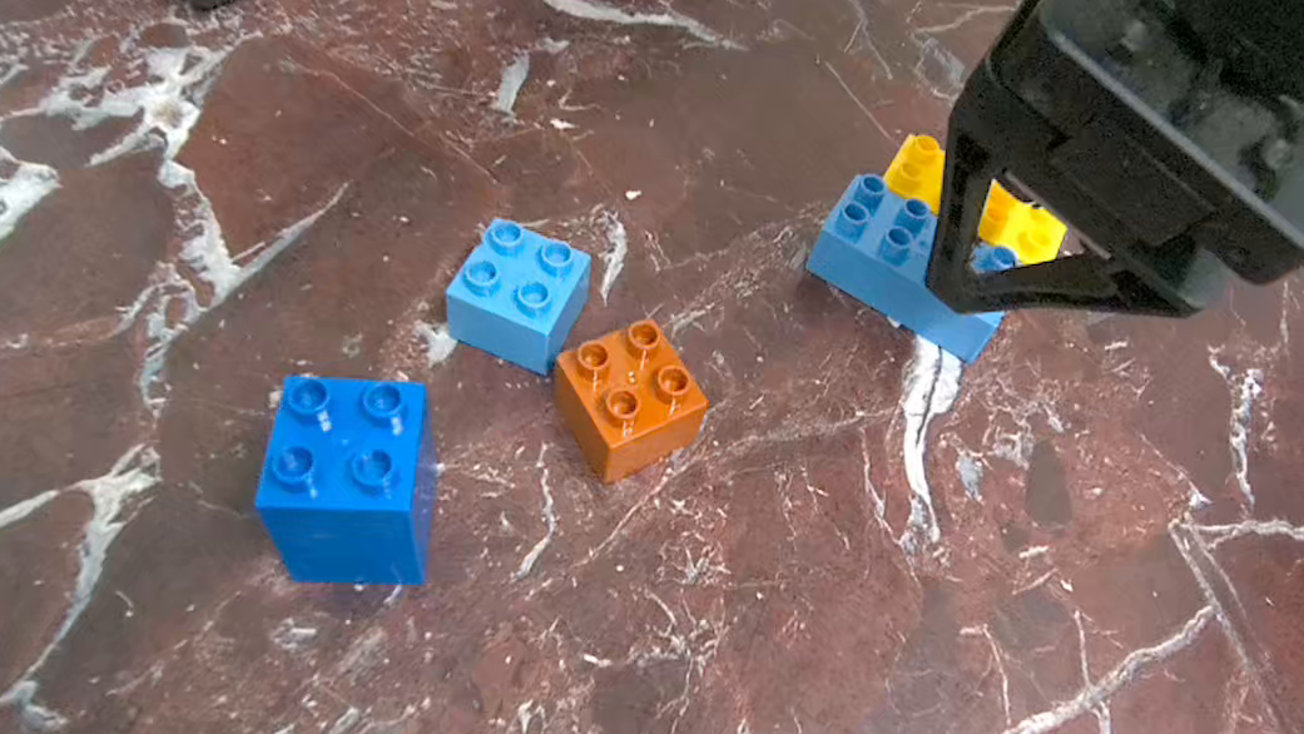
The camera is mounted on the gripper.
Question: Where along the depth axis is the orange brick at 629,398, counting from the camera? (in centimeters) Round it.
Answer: 23

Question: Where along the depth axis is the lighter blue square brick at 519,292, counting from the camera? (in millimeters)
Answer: 239

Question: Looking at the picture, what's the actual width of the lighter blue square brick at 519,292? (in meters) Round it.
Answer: 0.04

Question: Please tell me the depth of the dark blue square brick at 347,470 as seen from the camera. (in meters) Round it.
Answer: 0.19

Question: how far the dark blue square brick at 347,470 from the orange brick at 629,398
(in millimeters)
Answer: 75

